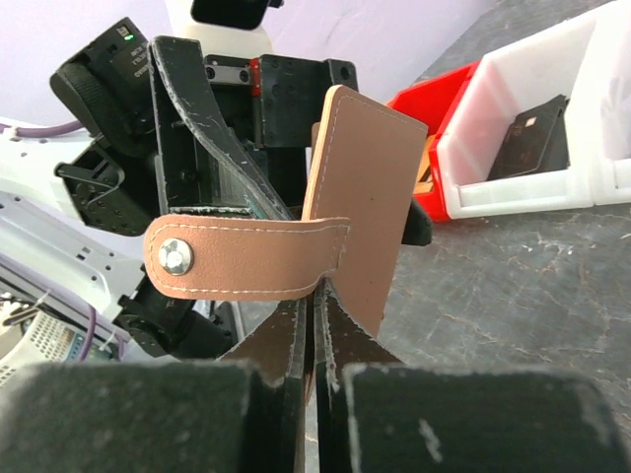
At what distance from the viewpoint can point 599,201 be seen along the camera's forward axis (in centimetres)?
29.3

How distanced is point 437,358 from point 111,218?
276 mm

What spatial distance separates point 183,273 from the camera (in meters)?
0.111

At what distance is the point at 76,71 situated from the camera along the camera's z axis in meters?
0.248

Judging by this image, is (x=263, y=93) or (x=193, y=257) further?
(x=263, y=93)

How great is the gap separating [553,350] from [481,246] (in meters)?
0.123

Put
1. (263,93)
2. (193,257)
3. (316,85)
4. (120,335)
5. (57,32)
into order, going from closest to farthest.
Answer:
(193,257) → (263,93) → (316,85) → (57,32) → (120,335)

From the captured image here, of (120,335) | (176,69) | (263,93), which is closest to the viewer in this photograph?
(176,69)

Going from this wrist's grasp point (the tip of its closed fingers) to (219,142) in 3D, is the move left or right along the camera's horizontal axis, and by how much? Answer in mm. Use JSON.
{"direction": "left", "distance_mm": 37}

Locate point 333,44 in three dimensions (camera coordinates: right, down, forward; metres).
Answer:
(0.032, -0.338, 0.749)

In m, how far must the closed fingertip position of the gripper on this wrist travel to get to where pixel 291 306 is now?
0.038

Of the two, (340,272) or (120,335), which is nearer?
(340,272)

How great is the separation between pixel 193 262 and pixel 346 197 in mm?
57

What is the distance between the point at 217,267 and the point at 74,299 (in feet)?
2.608

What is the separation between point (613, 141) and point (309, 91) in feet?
0.712

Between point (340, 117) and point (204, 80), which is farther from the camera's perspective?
point (204, 80)

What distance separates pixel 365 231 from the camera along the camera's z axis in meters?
0.150

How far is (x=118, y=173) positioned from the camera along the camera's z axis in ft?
1.009

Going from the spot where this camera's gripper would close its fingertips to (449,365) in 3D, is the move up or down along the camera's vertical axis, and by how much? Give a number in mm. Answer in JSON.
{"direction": "down", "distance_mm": 81}

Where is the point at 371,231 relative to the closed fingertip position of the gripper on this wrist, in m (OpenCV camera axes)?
(0.021, -0.019, 0.002)

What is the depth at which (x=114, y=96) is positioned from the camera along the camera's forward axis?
0.260 meters

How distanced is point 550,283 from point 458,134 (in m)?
0.156

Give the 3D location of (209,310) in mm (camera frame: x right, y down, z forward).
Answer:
(-159, 112, 639)

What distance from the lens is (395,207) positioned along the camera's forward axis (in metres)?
0.158

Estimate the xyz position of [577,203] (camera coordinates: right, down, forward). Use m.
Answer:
(0.189, -0.024, 0.304)

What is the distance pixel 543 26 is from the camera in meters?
0.560

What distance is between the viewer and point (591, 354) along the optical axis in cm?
26.1
